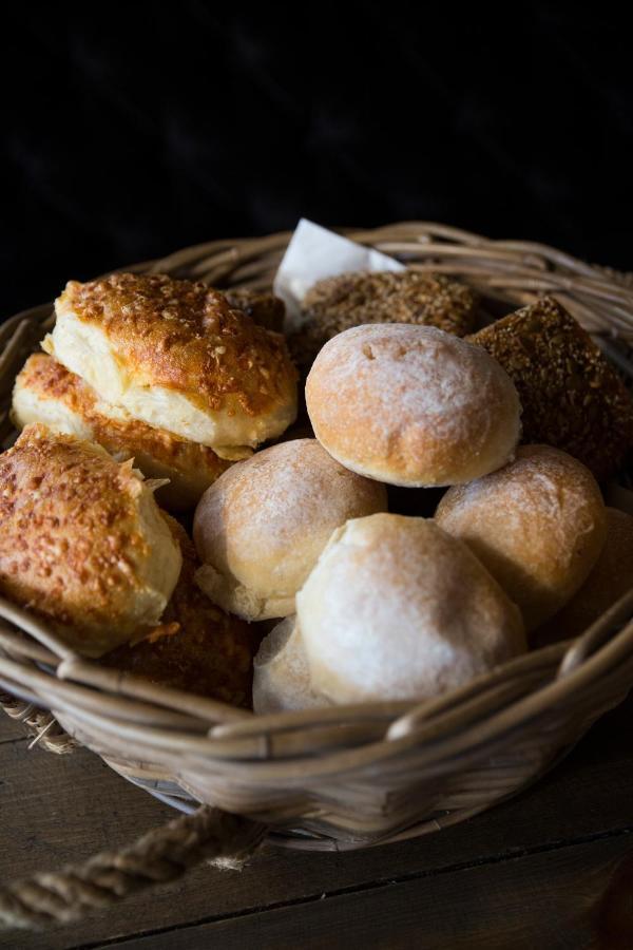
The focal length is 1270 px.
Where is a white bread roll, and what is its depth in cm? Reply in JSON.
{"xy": [402, 613], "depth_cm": 44.0}
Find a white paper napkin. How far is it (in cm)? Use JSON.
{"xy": [320, 264], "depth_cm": 69.4}
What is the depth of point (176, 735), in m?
0.41
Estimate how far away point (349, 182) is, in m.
0.81
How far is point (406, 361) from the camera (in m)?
0.50
